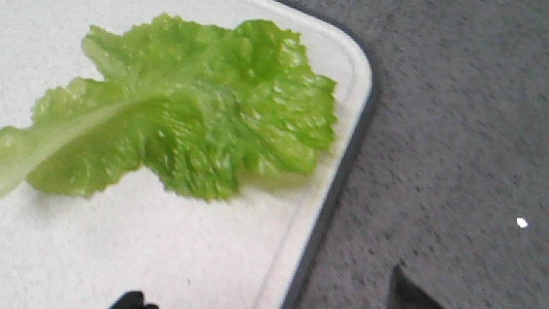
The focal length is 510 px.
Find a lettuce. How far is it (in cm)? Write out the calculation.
Pixel: (181, 119)
Opposite edges: (33, 108), (334, 107)
Size in pixels = sqrt((334 - 33)^2 + (108 - 107)^2) = 301 px
Physical size ≈ 13.9 cm
Depth = focal length * physical size / size in pixels = 510 * 13.9 / 301 = 23.6 cm
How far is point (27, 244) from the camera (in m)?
0.215
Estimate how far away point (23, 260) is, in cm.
21.1
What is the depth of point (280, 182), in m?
0.248
